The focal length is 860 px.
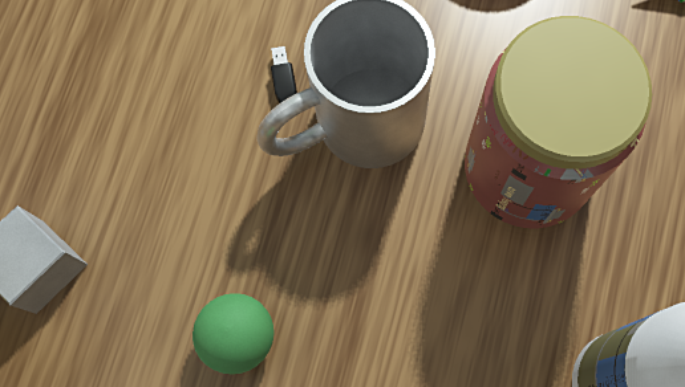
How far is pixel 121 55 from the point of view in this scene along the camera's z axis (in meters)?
0.542

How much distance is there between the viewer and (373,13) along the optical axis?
456 millimetres

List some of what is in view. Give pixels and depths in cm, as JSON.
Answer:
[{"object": "ball", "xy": [232, 333], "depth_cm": 45.2}, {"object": "mug", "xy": [360, 70], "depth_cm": 52.8}]

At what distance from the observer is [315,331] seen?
492mm

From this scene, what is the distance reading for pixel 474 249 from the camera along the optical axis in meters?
0.500

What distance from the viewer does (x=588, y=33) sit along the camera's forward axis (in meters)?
0.393

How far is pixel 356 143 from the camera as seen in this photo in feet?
1.555

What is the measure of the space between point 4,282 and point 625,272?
1.119ft

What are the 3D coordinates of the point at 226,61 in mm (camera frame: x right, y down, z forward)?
(-71, -81, 538)

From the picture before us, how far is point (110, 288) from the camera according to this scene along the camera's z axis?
19.85 inches

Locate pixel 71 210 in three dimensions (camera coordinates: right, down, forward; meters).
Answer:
(-0.156, 0.009, 0.517)

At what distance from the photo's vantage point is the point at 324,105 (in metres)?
0.442
